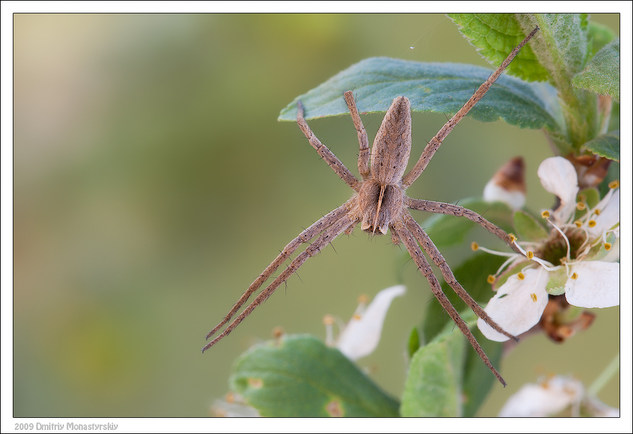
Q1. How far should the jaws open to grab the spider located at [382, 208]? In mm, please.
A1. Something like 31 mm.

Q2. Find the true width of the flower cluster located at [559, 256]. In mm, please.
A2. 17 mm wide.

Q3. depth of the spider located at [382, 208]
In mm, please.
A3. Maybe 62 mm.

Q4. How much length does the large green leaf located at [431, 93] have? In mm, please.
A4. Estimated 24 mm.

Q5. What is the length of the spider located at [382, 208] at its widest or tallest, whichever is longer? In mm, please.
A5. around 48 mm

